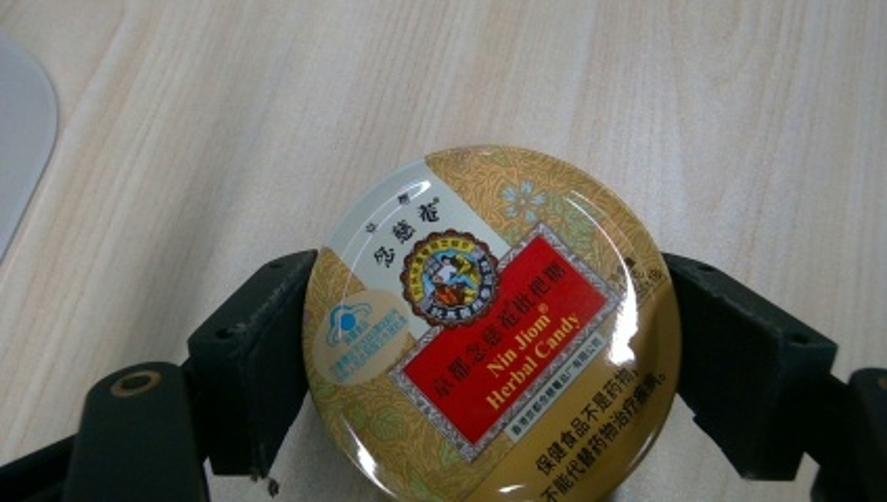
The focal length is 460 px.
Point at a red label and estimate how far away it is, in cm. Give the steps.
Location: (478, 367)
Edges: (439, 409), (578, 269)
Apparent size = sqrt((578 - 439)^2 + (409 - 269)^2) = 197 px
Real size: about 3.5 cm
Distance from the camera = focal length * real size / apparent size = 460 * 3.5 / 197 = 8.2 cm
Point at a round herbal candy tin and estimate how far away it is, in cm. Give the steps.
Location: (494, 329)
Edges: (306, 323), (678, 323)
Apparent size = 678 - 306 = 372 px
Real size: about 6.1 cm
Distance from the camera = focal length * real size / apparent size = 460 * 6.1 / 372 = 7.5 cm
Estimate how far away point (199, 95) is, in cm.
11.9
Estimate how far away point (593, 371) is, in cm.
8.3
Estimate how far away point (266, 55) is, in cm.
12.2
